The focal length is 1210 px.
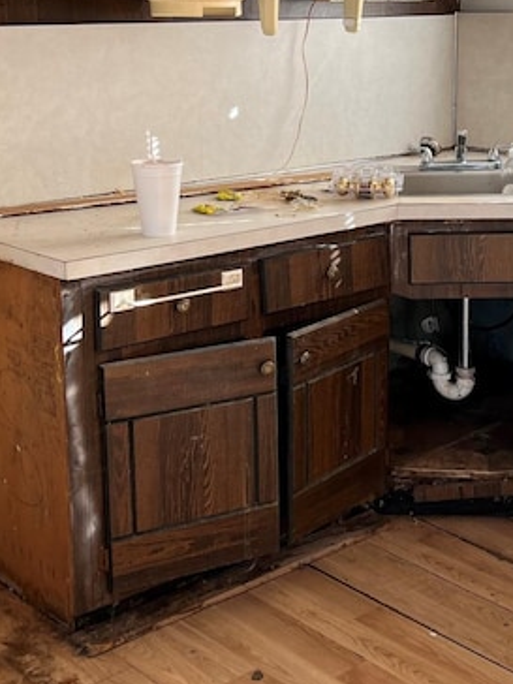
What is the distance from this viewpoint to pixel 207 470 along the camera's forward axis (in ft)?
9.97

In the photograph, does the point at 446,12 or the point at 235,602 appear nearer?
the point at 235,602

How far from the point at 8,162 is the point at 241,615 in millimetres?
1318

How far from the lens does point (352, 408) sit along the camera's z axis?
3.34 meters

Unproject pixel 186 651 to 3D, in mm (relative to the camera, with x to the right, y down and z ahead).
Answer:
(-158, 719, 2930)

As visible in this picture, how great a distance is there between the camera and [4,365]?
3.05 m

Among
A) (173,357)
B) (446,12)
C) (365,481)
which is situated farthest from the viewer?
(446,12)

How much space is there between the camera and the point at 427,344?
12.8 feet

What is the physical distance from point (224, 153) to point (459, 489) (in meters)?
1.22

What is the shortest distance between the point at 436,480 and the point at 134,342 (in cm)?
110

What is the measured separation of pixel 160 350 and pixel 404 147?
1.58m

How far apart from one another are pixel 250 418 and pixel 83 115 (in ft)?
3.22

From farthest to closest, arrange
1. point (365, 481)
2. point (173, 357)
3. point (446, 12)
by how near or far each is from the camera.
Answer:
point (446, 12) → point (365, 481) → point (173, 357)

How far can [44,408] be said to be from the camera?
291cm

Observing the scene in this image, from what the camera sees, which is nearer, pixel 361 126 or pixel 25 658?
pixel 25 658

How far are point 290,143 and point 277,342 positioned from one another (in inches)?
38.0

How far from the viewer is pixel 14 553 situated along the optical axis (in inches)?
126

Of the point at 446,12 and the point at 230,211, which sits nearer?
the point at 230,211

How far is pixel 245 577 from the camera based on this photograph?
325 cm

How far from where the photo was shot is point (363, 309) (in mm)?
3311

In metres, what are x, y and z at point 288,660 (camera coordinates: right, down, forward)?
(0.08, 0.73, 2.88)

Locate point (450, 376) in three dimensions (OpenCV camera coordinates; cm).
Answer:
(62, 11, 383)

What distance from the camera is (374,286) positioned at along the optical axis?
334cm
